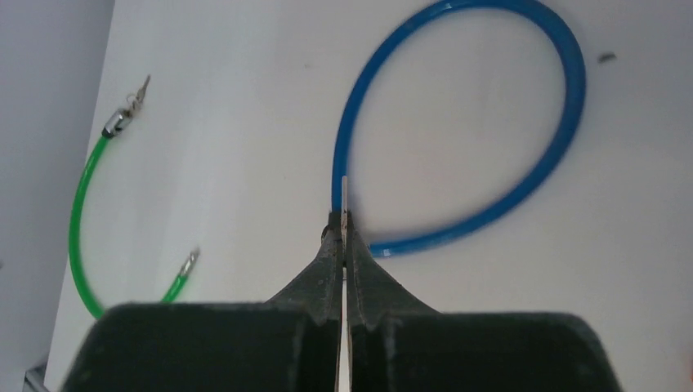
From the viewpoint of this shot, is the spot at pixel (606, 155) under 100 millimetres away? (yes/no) no
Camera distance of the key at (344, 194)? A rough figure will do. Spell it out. three hundred thirteen millimetres
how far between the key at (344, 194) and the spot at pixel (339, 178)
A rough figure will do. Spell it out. fifteen millimetres
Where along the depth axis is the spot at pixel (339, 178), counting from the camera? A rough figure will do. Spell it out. three hundred thirteen millimetres
